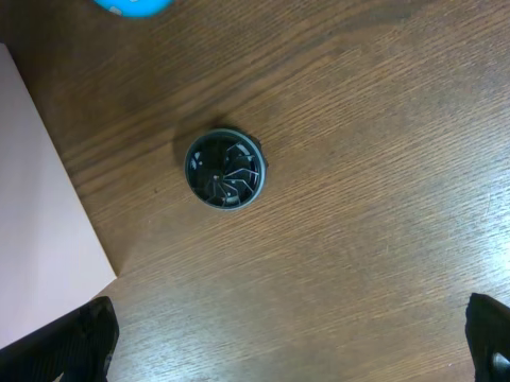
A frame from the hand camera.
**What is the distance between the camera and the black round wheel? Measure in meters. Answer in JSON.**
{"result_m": 0.215}

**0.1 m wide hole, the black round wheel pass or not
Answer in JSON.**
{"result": true}

